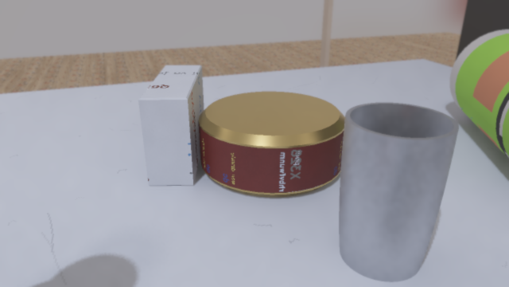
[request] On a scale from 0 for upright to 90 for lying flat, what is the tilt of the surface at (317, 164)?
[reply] 0 degrees
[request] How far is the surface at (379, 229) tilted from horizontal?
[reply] 86 degrees
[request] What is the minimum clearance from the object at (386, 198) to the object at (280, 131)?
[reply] 3 cm
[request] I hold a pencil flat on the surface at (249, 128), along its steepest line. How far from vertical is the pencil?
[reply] 90 degrees
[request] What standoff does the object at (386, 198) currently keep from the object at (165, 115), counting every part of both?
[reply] 8 cm
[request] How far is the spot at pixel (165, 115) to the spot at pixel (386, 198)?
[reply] 12 cm
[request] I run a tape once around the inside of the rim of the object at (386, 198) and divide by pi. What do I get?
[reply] 4 cm
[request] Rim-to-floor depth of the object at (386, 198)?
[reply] 6 cm
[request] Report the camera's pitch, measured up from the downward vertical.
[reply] 66 degrees
